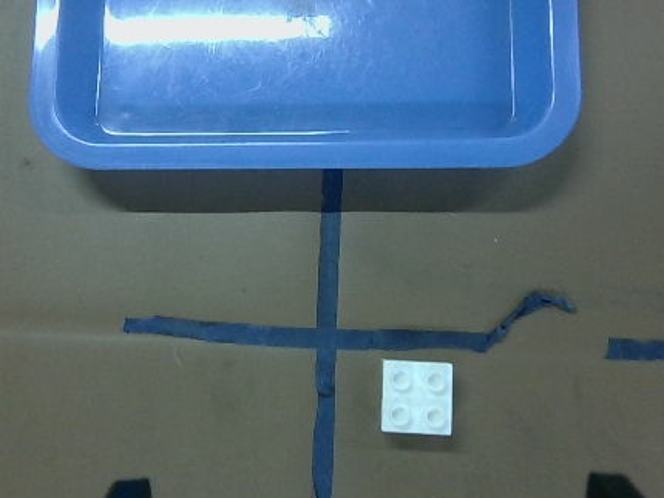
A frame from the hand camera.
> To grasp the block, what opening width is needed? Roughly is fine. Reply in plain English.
I'd estimate 0.03 metres.
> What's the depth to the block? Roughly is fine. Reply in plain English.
About 0.32 metres from the camera.
